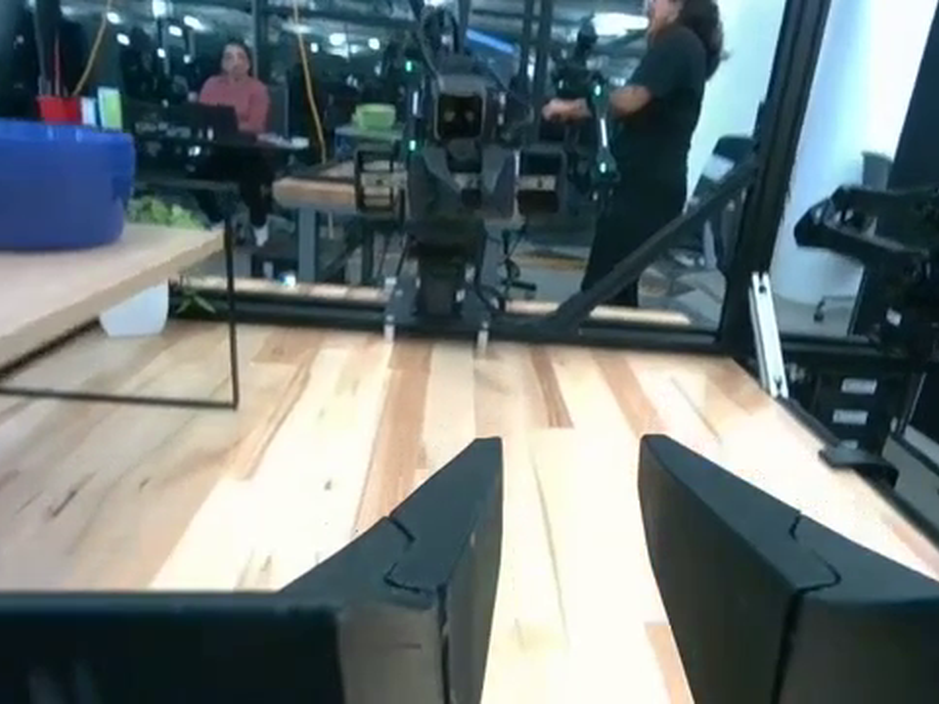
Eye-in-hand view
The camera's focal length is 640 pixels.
The solid blue mini bowl at (26, 192), left of the hand or right of it?
left
How much approach distance remains between the fingertips and the solid blue mini bowl at (26, 192) (cm)? Leave out the unit.
25.2
